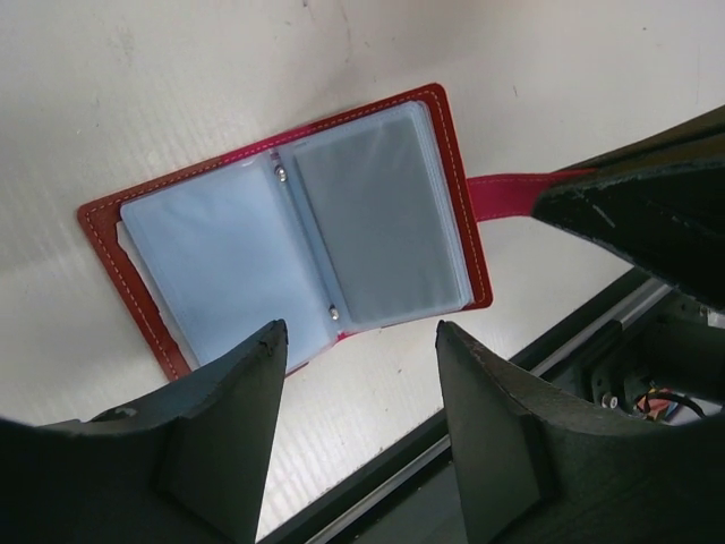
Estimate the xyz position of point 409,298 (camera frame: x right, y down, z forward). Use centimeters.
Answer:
(2.1, 0.9, 20.8)

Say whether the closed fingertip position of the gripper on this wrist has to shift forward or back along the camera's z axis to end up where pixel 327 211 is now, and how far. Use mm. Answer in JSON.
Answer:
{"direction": "forward", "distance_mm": 52}

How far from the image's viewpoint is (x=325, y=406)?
0.23 m

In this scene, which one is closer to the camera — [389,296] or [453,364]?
[453,364]

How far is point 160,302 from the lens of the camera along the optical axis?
0.18m

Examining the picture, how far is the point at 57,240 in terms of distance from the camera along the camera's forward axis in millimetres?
158

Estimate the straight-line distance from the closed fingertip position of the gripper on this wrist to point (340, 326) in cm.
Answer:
7.1

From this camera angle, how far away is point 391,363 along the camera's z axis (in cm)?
25.1

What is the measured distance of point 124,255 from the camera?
0.17m

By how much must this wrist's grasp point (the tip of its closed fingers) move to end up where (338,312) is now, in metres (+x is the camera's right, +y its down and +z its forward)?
(-0.012, -0.001, 0.067)

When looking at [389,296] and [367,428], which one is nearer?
[389,296]

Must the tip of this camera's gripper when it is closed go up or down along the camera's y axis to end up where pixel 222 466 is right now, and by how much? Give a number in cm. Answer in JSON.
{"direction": "down", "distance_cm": 1.9}

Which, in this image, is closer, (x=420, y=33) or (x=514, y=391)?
(x=514, y=391)

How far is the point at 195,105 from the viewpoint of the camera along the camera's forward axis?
0.579ft

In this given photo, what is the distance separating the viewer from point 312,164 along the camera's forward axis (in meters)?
0.20

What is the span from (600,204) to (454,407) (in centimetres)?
9.7

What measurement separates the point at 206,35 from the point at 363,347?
0.525ft

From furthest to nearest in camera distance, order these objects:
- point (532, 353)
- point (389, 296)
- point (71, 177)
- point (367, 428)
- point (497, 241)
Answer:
1. point (532, 353)
2. point (497, 241)
3. point (367, 428)
4. point (389, 296)
5. point (71, 177)

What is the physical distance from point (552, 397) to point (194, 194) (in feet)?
0.48

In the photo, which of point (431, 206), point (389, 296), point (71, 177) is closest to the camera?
point (71, 177)

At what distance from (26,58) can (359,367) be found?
7.40 inches

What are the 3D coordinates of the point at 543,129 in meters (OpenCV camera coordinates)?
(0.117, -0.098, 0.291)

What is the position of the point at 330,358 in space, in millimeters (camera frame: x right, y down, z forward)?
(-18, 41, 229)

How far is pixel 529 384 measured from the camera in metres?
0.09

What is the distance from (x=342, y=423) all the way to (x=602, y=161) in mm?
174

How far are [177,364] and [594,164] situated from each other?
183 millimetres

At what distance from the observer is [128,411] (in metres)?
0.07
